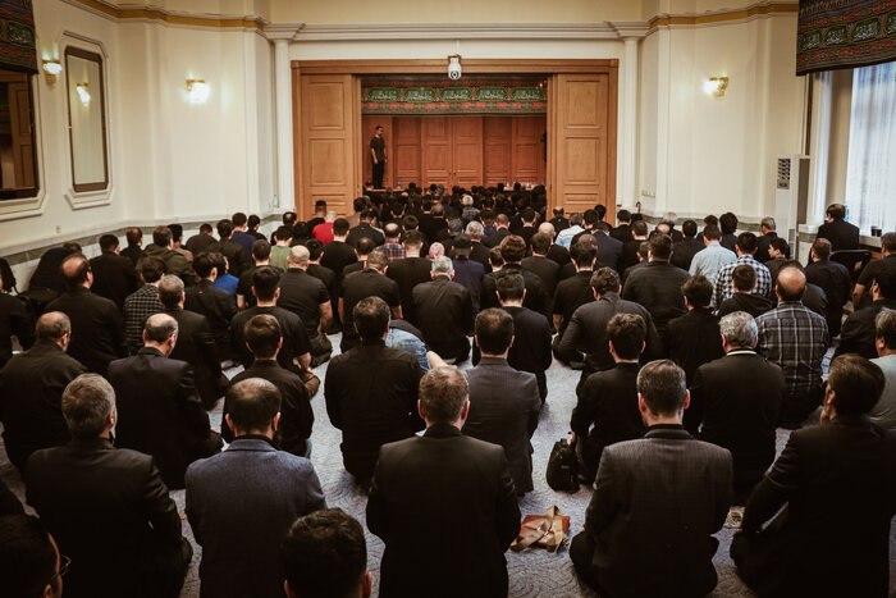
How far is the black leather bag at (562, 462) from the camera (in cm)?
501.2
